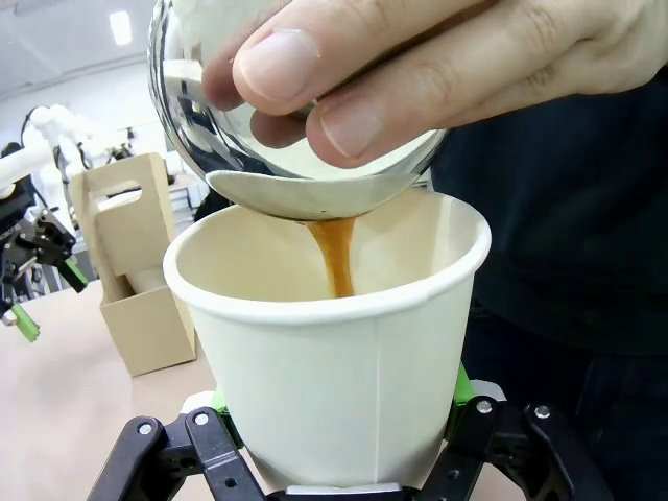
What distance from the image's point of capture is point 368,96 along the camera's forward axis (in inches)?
2.84

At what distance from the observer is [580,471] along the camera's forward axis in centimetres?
6.6

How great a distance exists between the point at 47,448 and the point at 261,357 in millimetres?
362

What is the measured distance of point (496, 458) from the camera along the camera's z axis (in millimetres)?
91

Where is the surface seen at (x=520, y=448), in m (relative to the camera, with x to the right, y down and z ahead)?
(0.052, 0.053, 0.089)

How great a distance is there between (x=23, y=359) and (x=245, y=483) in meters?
0.555

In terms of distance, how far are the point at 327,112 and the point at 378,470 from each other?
0.289 ft

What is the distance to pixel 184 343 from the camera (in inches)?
15.33

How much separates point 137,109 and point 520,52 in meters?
6.461

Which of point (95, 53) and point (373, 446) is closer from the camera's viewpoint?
point (373, 446)

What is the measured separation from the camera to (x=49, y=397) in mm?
334

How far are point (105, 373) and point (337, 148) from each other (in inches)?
17.22

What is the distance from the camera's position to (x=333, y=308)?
0.213 feet

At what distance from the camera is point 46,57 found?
3.301 metres

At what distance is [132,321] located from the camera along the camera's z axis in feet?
1.164

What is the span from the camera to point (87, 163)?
1775 millimetres

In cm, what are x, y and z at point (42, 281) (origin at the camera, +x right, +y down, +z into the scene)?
(-196.3, 14.6, 202.6)

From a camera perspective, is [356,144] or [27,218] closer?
[356,144]

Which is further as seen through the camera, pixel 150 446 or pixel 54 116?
pixel 54 116

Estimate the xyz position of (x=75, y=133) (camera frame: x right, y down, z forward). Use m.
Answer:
(-1.451, -0.709, 1.707)

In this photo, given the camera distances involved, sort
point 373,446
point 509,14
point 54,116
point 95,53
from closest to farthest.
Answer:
point 509,14
point 373,446
point 54,116
point 95,53

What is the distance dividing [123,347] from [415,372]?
14.90 inches

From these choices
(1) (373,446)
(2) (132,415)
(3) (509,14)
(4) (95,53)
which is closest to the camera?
(3) (509,14)
